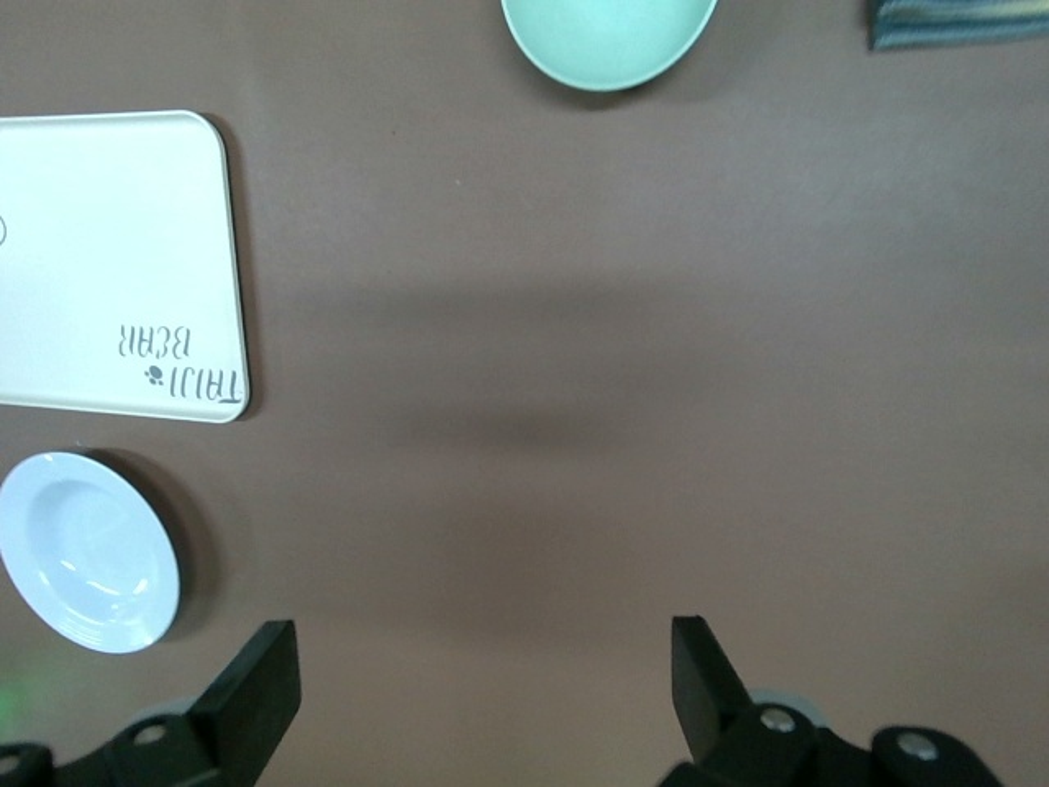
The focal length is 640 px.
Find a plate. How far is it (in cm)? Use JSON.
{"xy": [86, 548], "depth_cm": 65.7}
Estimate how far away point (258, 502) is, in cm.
60.3
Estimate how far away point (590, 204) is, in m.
0.461
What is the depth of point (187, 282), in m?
0.559
